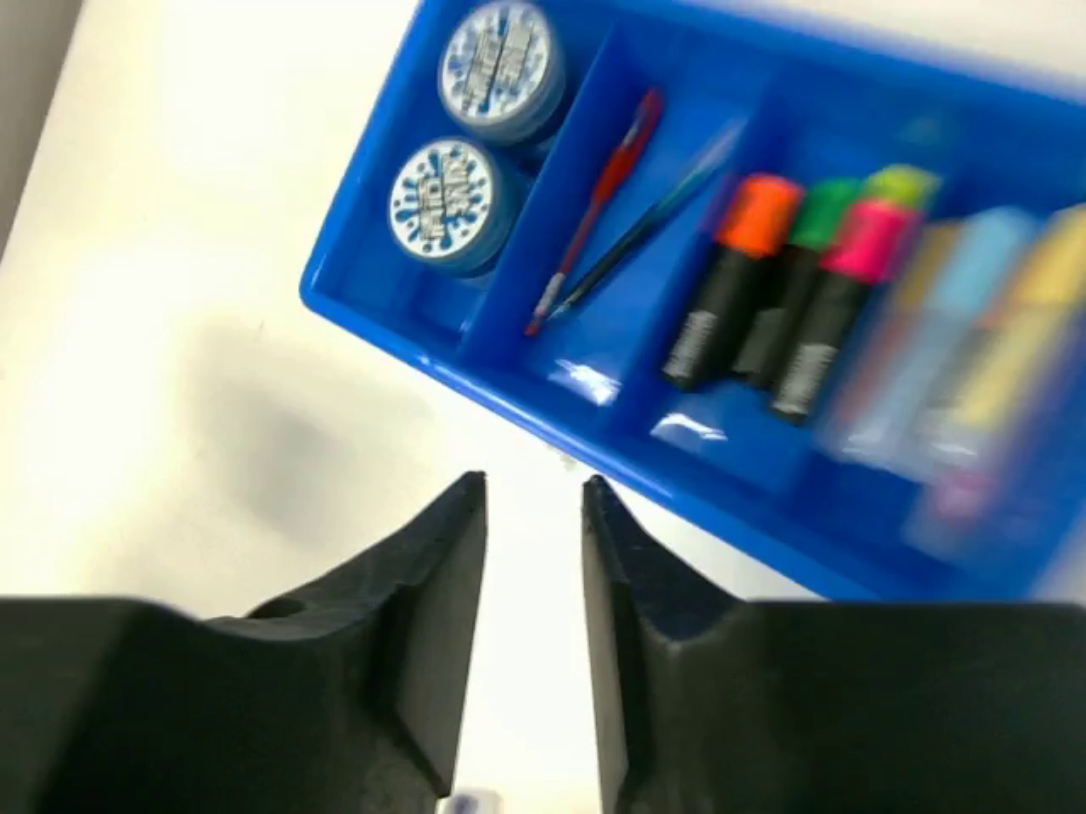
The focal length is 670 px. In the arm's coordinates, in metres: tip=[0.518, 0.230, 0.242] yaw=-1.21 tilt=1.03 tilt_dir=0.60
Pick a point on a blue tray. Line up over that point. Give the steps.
Blue tray: at (511, 395)
Where the gripper would land: (660, 483)
Offset right in the picture ~ -0.069 m
Offset up in the picture ~ 0.039 m
Picture right, in the arm's axes = (cos(yaw), sin(yaw)) = (cos(-1.21), sin(-1.21)) = (0.353, -0.936)
Picture up, in the arm's axes = (-sin(yaw), cos(yaw)) = (0.936, 0.353)
Move = offset right * picture right + offset up * picture up = -0.069 * (0.353, -0.936) + 0.039 * (0.936, 0.353) = (0.012, 0.078) m
New position = tip + move = (0.518, 0.230) + (0.012, 0.078) = (0.530, 0.308) m
Length of the move = sqrt(0.012**2 + 0.078**2) = 0.079 m
Lined up already (within 0.02 m)? 0.079 >= 0.02, so no
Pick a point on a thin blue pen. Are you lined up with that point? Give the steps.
Thin blue pen: at (654, 219)
Where the gripper would land: (660, 483)
Offset right in the picture ~ -0.017 m
Offset up in the picture ~ 0.139 m
Picture right, in the arm's axes = (cos(yaw), sin(yaw)) = (cos(-1.21), sin(-1.21)) = (0.353, -0.936)
Picture up, in the arm's axes = (-sin(yaw), cos(yaw)) = (0.936, 0.353)
Move = offset right * picture right + offset up * picture up = -0.017 * (0.353, -0.936) + 0.139 * (0.936, 0.353) = (0.124, 0.065) m
New position = tip + move = (0.518, 0.230) + (0.124, 0.065) = (0.642, 0.295) m
Length of the move = sqrt(0.124**2 + 0.065**2) = 0.140 m
Lined up (within 0.02 m)? 0.140 >= 0.02, so no
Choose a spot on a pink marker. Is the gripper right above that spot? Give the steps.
Pink marker: at (849, 280)
Where the gripper would land: (660, 483)
Offset right in the picture ~ 0.076 m
Offset up in the picture ~ 0.090 m
Picture right, in the arm's axes = (cos(yaw), sin(yaw)) = (cos(-1.21), sin(-1.21)) = (0.353, -0.936)
Picture up, in the arm's axes = (-sin(yaw), cos(yaw)) = (0.936, 0.353)
Move = offset right * picture right + offset up * picture up = 0.076 * (0.353, -0.936) + 0.090 * (0.936, 0.353) = (0.111, -0.039) m
New position = tip + move = (0.518, 0.230) + (0.111, -0.039) = (0.629, 0.191) m
Length of the move = sqrt(0.111**2 + (-0.039)**2) = 0.118 m
Lined up (within 0.02 m)? 0.118 >= 0.02, so no
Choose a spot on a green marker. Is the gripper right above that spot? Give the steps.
Green marker: at (806, 255)
Where the gripper would land: (660, 483)
Offset right in the picture ~ 0.058 m
Offset up in the picture ~ 0.106 m
Picture right, in the arm's axes = (cos(yaw), sin(yaw)) = (cos(-1.21), sin(-1.21)) = (0.353, -0.936)
Picture up, in the arm's axes = (-sin(yaw), cos(yaw)) = (0.936, 0.353)
Move = offset right * picture right + offset up * picture up = 0.058 * (0.353, -0.936) + 0.106 * (0.936, 0.353) = (0.120, -0.017) m
New position = tip + move = (0.518, 0.230) + (0.120, -0.017) = (0.638, 0.213) m
Length of the move = sqrt(0.120**2 + (-0.017)**2) = 0.121 m
Lined up (within 0.02 m)? 0.121 >= 0.02, so no
